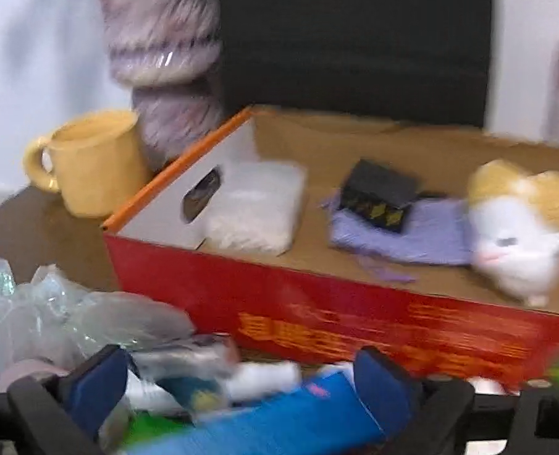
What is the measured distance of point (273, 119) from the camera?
426 mm

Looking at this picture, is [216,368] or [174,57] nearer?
[216,368]

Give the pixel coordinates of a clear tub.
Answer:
(257, 213)

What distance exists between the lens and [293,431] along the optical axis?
18.9 cm

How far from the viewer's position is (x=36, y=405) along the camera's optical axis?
0.07 meters

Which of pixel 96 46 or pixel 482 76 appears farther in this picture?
pixel 96 46

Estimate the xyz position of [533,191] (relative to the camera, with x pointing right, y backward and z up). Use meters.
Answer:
(0.188, -0.303, 0.028)

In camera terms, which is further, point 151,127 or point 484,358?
point 151,127

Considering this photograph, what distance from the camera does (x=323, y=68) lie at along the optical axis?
0.39 metres

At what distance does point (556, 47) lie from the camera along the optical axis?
1.295ft

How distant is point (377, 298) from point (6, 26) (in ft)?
2.46

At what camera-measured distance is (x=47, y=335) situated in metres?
0.20

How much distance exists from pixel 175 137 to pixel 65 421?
459 millimetres

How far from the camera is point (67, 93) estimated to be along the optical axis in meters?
0.65

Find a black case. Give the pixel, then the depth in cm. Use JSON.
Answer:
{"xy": [378, 191], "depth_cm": 34.6}

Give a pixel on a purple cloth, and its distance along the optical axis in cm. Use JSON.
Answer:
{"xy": [403, 238], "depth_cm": 34.1}

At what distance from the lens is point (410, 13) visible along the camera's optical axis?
338 mm

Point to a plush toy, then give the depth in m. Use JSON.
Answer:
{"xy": [523, 225], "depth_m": 0.276}

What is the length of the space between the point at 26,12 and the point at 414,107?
60.8 cm

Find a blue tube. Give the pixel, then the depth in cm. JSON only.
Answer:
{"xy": [254, 442], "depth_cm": 17.8}

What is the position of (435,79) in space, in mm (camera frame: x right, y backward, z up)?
(133, -359, 125)

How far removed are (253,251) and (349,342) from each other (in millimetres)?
125

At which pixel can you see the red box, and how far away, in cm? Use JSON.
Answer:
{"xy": [365, 324], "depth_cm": 22.1}
